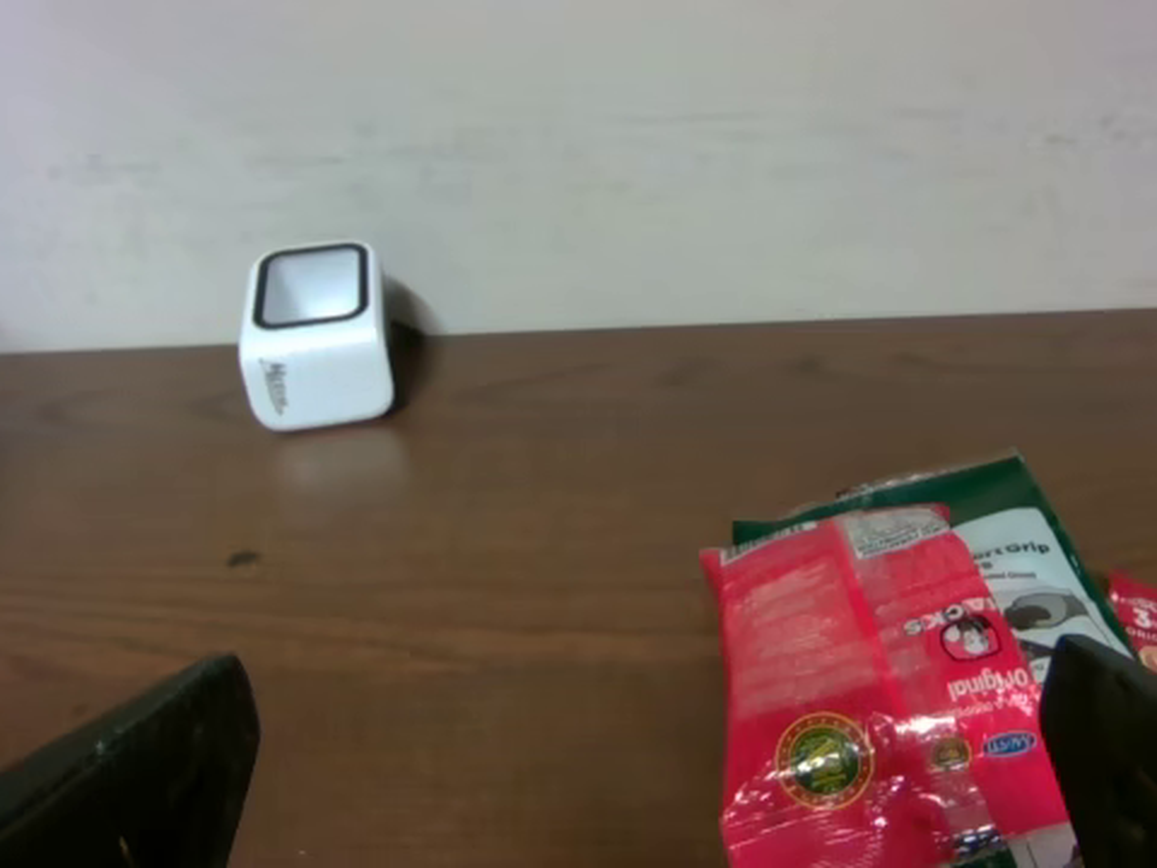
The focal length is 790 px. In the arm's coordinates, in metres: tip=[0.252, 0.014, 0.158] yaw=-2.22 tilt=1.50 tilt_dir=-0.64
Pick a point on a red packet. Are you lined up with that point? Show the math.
Red packet: pixel (1148, 611)
Where the gripper would land if lowered vertically: below the image
Offset right in the image ≈ 0.198 m
Offset up in the image ≈ 0.176 m
Image right, in the arm's axes = (cos(yaw), sin(yaw)) = (cos(-2.22), sin(-2.22)) = (-0.605, -0.797)
Image up, in the arm's axes = (-sin(yaw), cos(yaw)) = (0.797, -0.605)
Move = offset right · image right + offset up · image up = 0.198 · (-0.605, -0.797) + 0.176 · (0.797, -0.605) = (0.020, -0.264) m
Goal = tip + move = (0.252, 0.014) + (0.020, -0.264) = (0.272, -0.250) m
Length of the move = √(0.020² + (-0.264)²) = 0.265 m
Lined up (within 0.02 m)? 0.265 ≥ 0.02, so no
